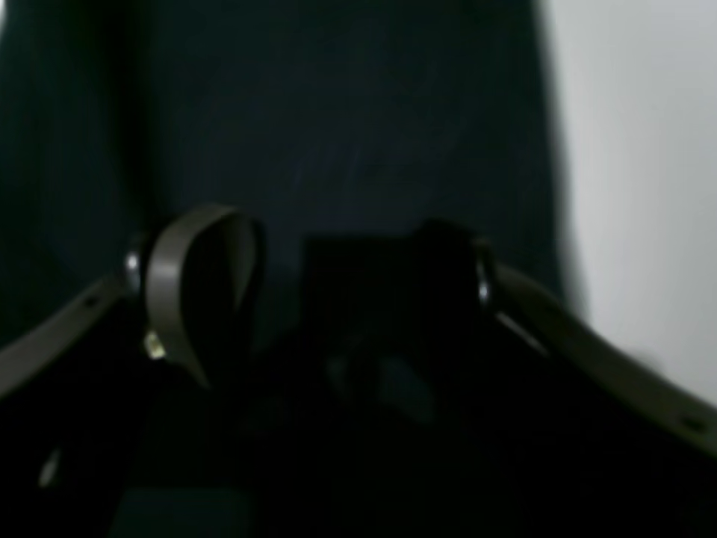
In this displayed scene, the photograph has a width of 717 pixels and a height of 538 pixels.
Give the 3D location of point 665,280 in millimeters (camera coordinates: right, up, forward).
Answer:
(109, -4, 157)

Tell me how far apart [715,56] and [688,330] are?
0.098 m

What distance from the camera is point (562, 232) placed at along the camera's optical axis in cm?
14.6

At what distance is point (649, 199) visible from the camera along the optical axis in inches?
6.07

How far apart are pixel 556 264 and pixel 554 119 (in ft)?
0.161

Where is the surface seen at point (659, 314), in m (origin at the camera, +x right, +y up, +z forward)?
(0.107, -0.017, 0.157)

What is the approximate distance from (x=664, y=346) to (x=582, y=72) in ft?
0.331

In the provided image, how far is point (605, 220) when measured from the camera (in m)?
0.151

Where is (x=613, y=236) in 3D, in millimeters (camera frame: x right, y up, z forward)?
(88, 11, 152)

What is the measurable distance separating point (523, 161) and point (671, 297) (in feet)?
0.245

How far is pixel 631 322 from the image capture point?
0.155 meters

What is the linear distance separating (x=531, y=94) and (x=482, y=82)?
17 mm

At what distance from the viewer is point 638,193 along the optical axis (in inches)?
6.03

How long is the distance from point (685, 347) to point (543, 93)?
105 mm

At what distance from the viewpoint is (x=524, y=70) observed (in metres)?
0.144

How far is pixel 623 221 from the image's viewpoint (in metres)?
0.153

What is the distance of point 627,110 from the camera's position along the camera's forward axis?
0.493ft

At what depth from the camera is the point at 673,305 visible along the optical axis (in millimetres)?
158
